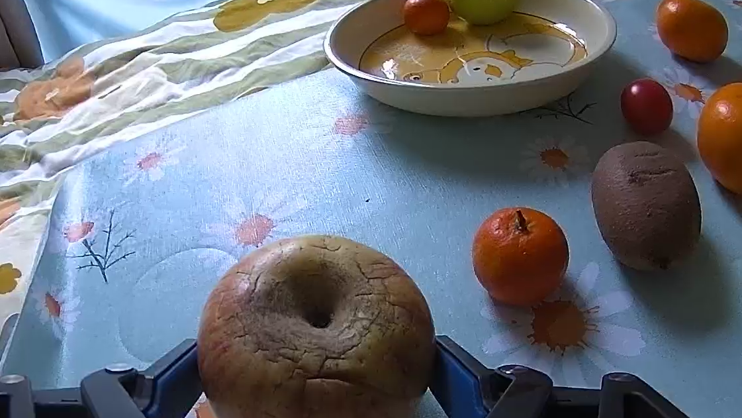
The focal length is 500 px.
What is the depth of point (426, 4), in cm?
33.6
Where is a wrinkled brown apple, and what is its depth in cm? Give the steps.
Position in the image: (315, 333)
Edge pixels: (198, 351), (435, 351)
Size in the image = 435 - 198 = 237 px
Actual size ≈ 6.2 cm
Distance = focal length · actual size / size in the image = 500 · 6.2 / 237 = 13.1 cm
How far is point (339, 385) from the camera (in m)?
0.11
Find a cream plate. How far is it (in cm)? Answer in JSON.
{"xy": [524, 61], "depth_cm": 29.5}
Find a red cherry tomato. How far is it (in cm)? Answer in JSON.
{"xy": [646, 103], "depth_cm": 21.3}
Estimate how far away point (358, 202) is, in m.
0.25
